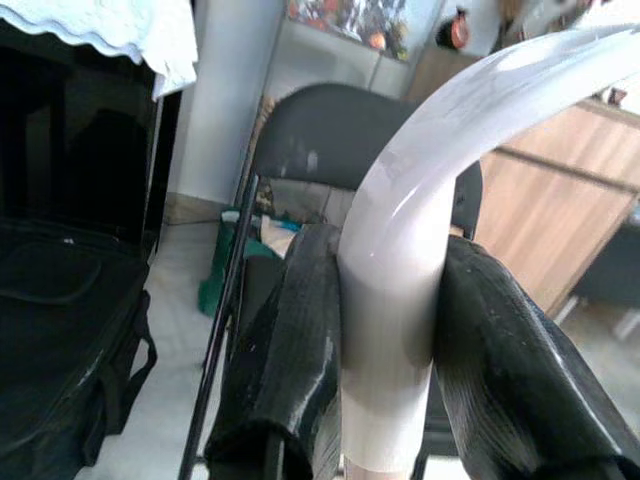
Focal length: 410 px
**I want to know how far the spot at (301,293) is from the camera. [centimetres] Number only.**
6.5

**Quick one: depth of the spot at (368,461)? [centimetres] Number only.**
9.8

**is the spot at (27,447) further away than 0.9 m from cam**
no

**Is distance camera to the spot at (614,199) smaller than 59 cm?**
no

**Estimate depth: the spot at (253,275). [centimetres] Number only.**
71.4

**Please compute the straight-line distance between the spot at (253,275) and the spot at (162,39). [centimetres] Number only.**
42.5

